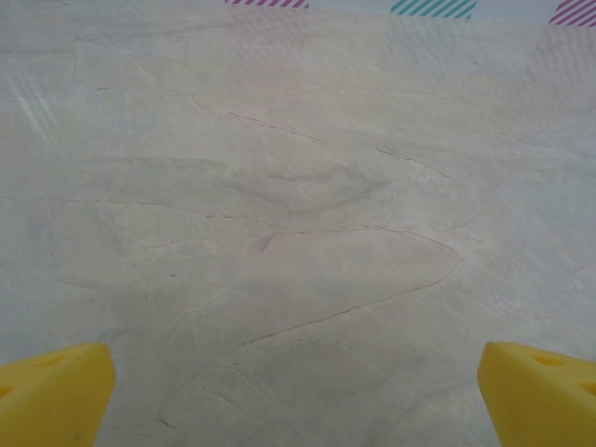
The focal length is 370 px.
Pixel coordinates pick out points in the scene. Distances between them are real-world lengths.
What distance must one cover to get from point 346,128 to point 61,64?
0.733 feet

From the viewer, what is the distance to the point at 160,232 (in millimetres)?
188

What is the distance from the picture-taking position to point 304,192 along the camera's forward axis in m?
0.211

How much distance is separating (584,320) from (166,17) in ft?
1.266

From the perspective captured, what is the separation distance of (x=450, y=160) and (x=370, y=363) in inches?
5.75

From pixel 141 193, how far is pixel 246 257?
73mm

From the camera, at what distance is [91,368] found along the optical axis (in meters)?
0.084

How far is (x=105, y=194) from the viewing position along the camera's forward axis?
7.95 inches

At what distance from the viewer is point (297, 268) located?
0.588 feet

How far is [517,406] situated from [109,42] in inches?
14.08

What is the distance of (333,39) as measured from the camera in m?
0.327

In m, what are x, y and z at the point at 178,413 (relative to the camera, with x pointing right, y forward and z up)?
(-0.044, 0.138, -0.072)

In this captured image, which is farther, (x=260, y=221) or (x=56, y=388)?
(x=260, y=221)

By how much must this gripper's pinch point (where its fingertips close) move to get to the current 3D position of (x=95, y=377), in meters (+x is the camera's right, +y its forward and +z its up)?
(-0.047, -0.007, -0.001)

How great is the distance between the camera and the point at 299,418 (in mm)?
139

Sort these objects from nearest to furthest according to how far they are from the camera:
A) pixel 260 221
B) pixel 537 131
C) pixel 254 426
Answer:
pixel 254 426
pixel 260 221
pixel 537 131

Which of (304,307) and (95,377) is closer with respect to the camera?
(95,377)

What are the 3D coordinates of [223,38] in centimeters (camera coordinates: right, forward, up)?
(-6.1, 31.7, 16.2)

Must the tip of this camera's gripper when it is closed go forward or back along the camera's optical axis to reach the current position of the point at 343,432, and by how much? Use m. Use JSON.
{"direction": "forward", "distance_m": 0.044}

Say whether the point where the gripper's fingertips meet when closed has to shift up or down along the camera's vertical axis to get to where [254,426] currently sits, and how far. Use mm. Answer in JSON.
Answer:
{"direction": "down", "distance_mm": 41}

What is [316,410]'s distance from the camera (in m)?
0.141

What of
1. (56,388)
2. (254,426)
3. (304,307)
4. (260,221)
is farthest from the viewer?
(260,221)

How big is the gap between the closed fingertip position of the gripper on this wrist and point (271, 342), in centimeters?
6.6

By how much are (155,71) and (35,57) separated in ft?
0.313

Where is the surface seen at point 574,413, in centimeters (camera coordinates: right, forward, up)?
(5.0, 6.4, -3.3)

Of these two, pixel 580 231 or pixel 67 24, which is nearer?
pixel 580 231

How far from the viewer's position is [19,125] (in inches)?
9.17
